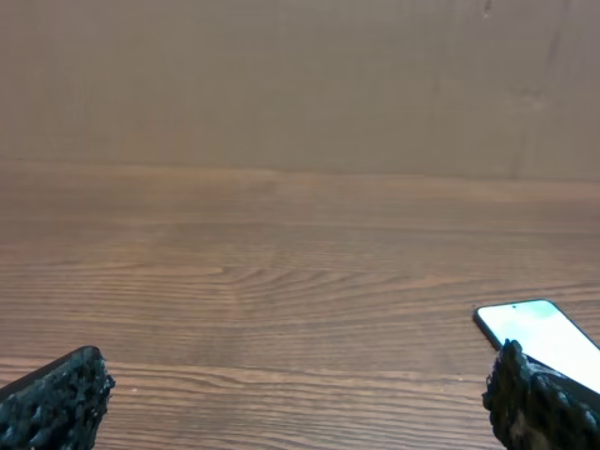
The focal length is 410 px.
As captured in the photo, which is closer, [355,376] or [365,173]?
[355,376]

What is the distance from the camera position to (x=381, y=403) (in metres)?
0.274

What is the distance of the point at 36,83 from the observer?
57.3cm

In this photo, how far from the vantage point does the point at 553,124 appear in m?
0.572

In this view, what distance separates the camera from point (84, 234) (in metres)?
0.452

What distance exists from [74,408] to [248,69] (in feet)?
1.751

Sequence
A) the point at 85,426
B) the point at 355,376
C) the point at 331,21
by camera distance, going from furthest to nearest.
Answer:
the point at 331,21 > the point at 355,376 > the point at 85,426

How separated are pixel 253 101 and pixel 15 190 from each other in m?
0.339

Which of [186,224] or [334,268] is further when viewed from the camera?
[186,224]

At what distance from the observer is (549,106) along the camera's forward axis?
56.0cm

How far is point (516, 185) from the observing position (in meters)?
0.588

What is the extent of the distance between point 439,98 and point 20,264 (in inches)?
21.34

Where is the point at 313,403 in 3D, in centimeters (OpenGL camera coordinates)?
(0.9, -12.1, -27.4)

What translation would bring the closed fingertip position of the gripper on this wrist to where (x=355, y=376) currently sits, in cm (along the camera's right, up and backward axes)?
(4.0, -7.6, -19.7)

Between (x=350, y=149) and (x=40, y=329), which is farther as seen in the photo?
(x=350, y=149)

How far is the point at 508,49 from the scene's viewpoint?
1.733 feet

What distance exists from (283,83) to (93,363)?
523 millimetres

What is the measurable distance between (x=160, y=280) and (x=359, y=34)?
0.394 metres

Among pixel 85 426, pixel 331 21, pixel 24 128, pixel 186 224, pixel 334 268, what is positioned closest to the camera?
pixel 85 426

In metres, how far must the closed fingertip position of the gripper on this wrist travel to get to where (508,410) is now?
0.048

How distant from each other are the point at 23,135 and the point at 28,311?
0.385 m

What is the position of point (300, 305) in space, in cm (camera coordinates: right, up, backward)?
(0.1, -7.1, -35.8)

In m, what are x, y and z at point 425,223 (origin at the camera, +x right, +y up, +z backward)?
(0.152, 0.002, -0.488)

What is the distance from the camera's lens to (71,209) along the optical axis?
500mm

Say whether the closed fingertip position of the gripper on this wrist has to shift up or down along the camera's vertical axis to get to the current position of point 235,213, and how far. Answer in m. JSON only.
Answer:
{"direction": "up", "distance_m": 0.048}

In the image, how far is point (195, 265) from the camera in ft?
1.328

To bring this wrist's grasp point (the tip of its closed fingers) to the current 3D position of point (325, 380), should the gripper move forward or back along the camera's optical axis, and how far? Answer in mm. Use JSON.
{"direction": "forward", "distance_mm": 195}
